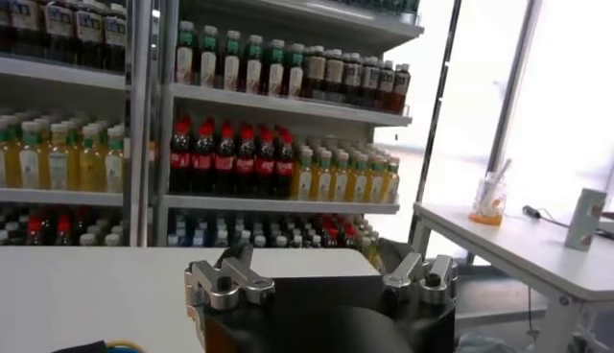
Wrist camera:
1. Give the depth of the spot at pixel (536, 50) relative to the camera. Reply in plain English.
The estimated depth of the spot at pixel (536, 50) from the camera is 204.6 cm.
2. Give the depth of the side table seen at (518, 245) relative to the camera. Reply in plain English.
The estimated depth of the side table seen at (518, 245) from the camera is 83.1 cm.
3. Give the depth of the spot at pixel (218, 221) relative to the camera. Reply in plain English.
The estimated depth of the spot at pixel (218, 221) from the camera is 122.1 cm.
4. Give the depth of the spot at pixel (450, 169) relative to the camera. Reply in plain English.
The estimated depth of the spot at pixel (450, 169) from the camera is 209.4 cm.
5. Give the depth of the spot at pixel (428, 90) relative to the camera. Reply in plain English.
The estimated depth of the spot at pixel (428, 90) from the camera is 179.2 cm.
